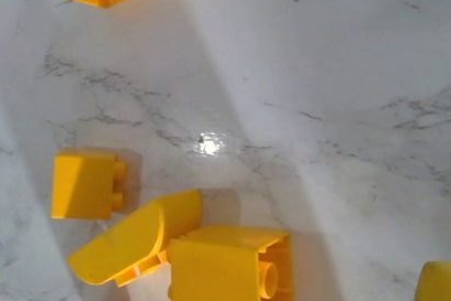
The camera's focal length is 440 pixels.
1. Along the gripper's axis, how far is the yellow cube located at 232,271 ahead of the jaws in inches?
1.9
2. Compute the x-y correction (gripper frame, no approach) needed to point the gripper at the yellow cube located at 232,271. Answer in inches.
0.4 right, 1.8 down
